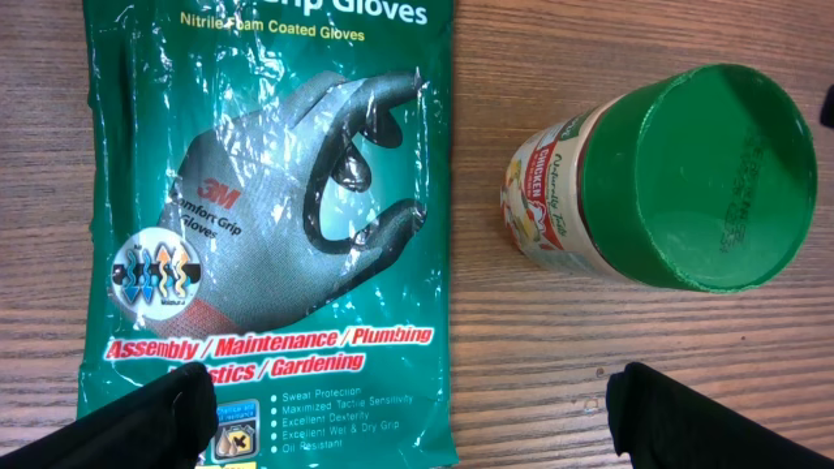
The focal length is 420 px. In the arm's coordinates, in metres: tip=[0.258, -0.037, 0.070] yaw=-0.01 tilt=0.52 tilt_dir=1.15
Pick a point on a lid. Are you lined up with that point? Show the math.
Lid: pixel (699, 171)
Where the gripper would land: (375, 324)
Offset right in the picture ≈ 0.082 m
Offset up in the picture ≈ 0.053 m
Picture right, in the arm's axes = (cos(yaw), sin(yaw)) = (cos(-0.01), sin(-0.01)) = (1.000, -0.010)
Picture up, in the arm's axes = (-sin(yaw), cos(yaw)) = (0.010, 1.000)
Move = offset right × picture right + offset up × picture up = 0.082 × (1.000, -0.010) + 0.053 × (0.010, 1.000) = (0.083, 0.052) m
Target = tip + move = (0.258, -0.037) + (0.083, 0.052) = (0.341, 0.015) m
Distance to move = √(0.083² + 0.052²) = 0.098 m
Lined up (within 0.02 m)? 0.098 ≥ 0.02, so no
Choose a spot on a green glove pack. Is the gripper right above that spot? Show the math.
Green glove pack: pixel (270, 102)
Where the gripper would land: (375, 324)
Offset right in the picture ≈ -0.040 m
Offset up in the picture ≈ 0.082 m
Picture right, in the arm's axes = (cos(yaw), sin(yaw)) = (cos(-0.01), sin(-0.01)) = (1.000, -0.010)
Picture up, in the arm's axes = (-sin(yaw), cos(yaw)) = (0.010, 1.000)
Move = offset right × picture right + offset up × picture up = -0.040 × (1.000, -0.010) + 0.082 × (0.010, 1.000) = (-0.039, 0.082) m
Target = tip + move = (0.258, -0.037) + (-0.039, 0.082) = (0.219, 0.045) m
Distance to move = √((-0.039)² + 0.082²) = 0.091 m
Lined up (within 0.02 m)? 0.091 ≥ 0.02, so no
